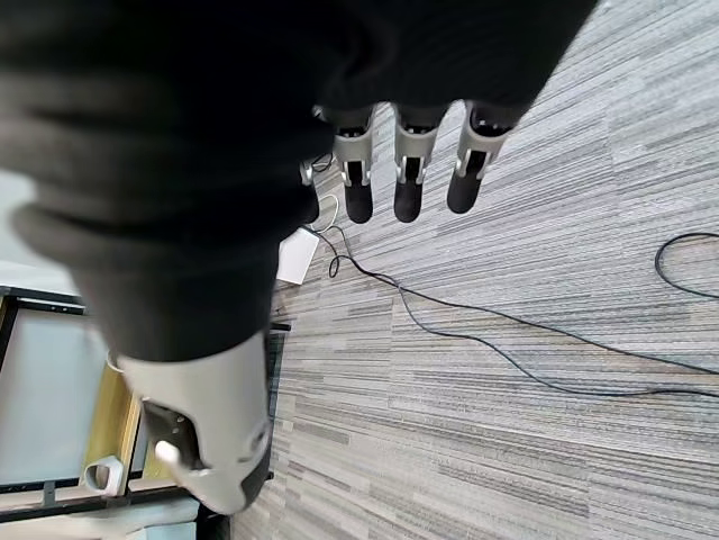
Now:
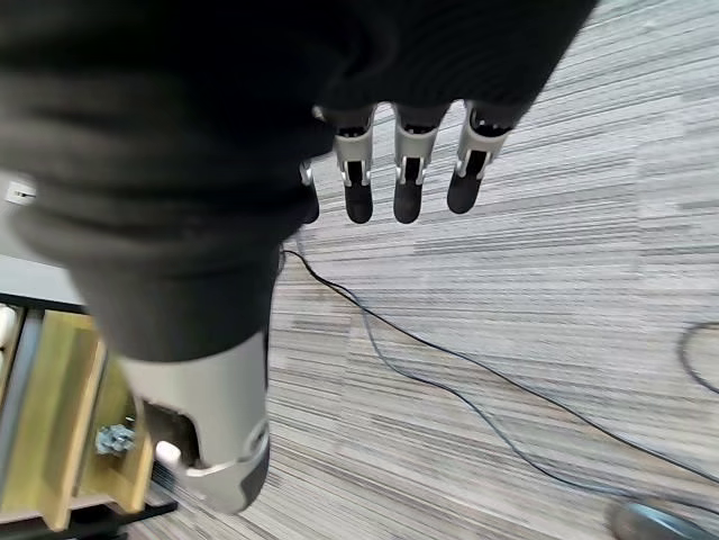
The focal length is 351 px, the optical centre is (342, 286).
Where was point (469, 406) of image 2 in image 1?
[490, 348]
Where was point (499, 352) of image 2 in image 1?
[510, 299]
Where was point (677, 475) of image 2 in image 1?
[664, 370]
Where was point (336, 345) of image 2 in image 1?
[382, 322]
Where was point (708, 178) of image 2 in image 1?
[667, 118]
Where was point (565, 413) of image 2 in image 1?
[567, 337]
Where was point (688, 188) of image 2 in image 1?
[651, 131]
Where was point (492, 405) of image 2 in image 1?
[508, 343]
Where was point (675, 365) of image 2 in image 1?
[655, 278]
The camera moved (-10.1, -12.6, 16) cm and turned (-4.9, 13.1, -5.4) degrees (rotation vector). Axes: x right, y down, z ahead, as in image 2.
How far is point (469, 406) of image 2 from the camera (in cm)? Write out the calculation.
In image 1: (490, 348)
Lens distortion: small
Without the rotation = (490, 348) rotated by (4.9, -13.1, 5.4) degrees = (397, 323)
Parallax in y = 323 - 406 = -83 px
Pixels from centre = 323 - 286 = 37 px
Depth = (focal length * move down - pixels from centre * move ahead) / parallax = (351 * (-12.6) - 37 * 16) / (-83) = (-4422.6 - 592) / (-83) = -5014.6 / (-83) = 60.4 cm
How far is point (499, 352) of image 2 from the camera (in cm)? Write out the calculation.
In image 1: (510, 299)
Lens distortion: small
Without the rotation = (510, 299) rotated by (4.9, -13.1, 5.4) degrees = (419, 280)
Parallax in x = 419 - 499 = -80 px
Pixels from centre = 419 - 342 = 77 px
Depth = (focal length * move right - pixels from centre * move ahead) / parallax = (351 * (-10.1) - 77 * 16) / (-80) = (-3545.1 - 1232) / (-80) = -4777.1 / (-80) = 59.7 cm
